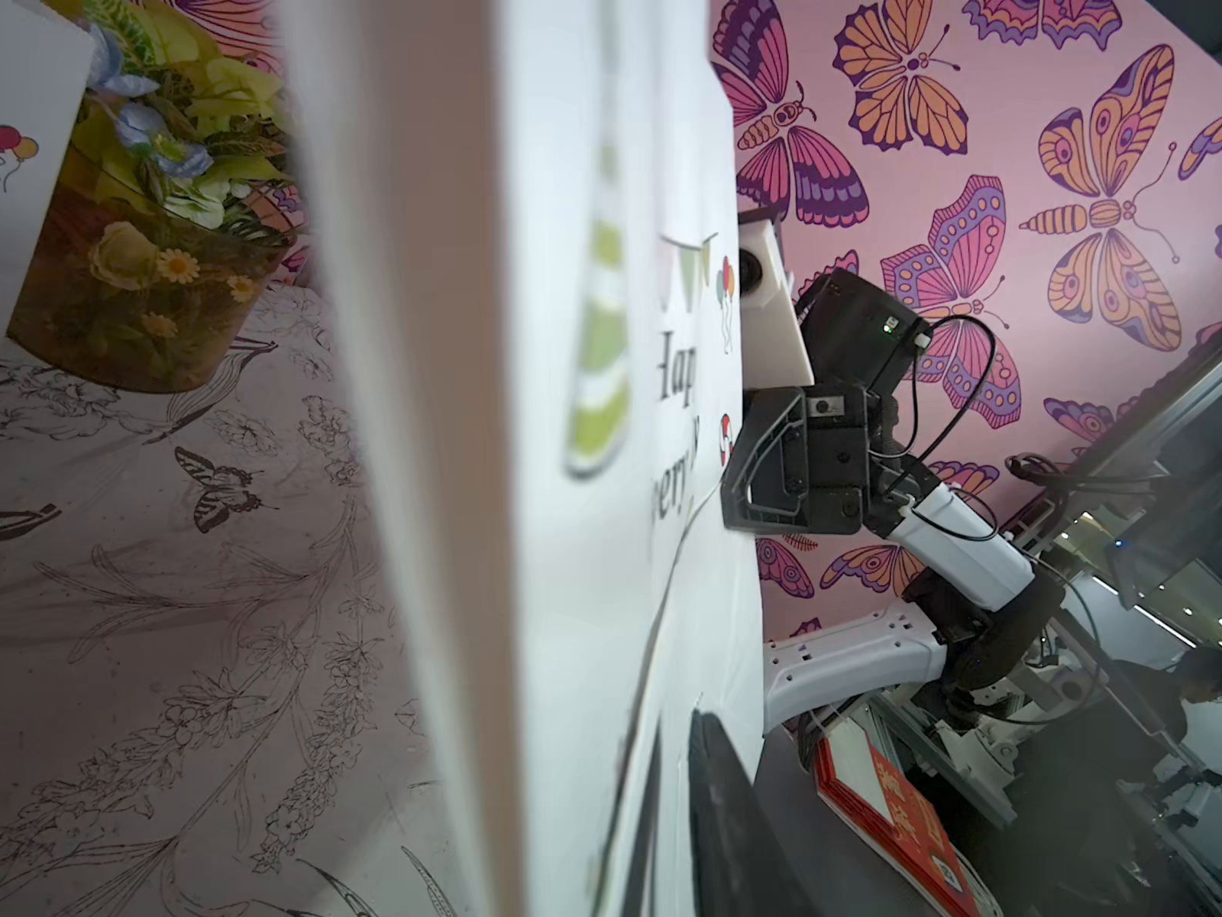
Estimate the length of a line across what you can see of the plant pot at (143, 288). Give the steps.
True span ~ 15.0 cm
Edge pixels: (96, 381), (172, 215)
Span in pixels = sqrt((172 - 96)**2 + (381 - 215)**2) = 183 px
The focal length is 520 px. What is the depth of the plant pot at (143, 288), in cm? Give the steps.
Depth = focal length * true span / span in pixels = 520 * 15.0 / 183 = 42.6 cm
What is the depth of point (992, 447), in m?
0.675
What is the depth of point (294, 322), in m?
0.688
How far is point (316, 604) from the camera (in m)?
0.421
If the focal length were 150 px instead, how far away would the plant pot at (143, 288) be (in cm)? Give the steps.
Depth = focal length * true span / span in pixels = 150 * 15.0 / 183 = 12.3 cm
